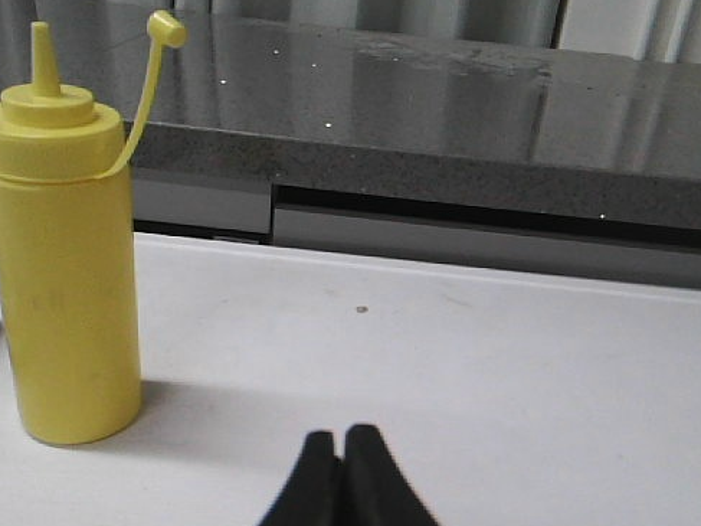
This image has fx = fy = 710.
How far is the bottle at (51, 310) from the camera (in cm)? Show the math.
Actual size ≈ 17.5 cm
Opposite edges: (36, 439), (78, 87)
Apparent size = √((78 - 36)² + (439 - 87)²) = 354 px
Depth = focal length × actual size / apparent size = 710 × 17.5 / 354 = 35.1 cm
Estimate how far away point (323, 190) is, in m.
0.60
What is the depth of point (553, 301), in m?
0.55
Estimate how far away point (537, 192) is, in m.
0.55
